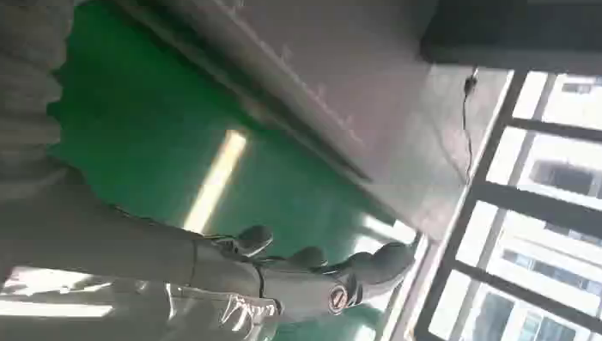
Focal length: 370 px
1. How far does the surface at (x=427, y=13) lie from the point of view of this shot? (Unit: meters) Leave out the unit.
0.390
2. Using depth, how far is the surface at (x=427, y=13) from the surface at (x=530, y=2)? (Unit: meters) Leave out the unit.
0.098
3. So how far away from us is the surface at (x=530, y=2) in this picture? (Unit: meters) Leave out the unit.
0.328
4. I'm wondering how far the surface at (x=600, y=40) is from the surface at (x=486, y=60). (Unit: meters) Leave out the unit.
0.090
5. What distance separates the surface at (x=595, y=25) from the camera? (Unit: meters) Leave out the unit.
0.289
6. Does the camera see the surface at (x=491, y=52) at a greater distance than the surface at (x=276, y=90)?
yep
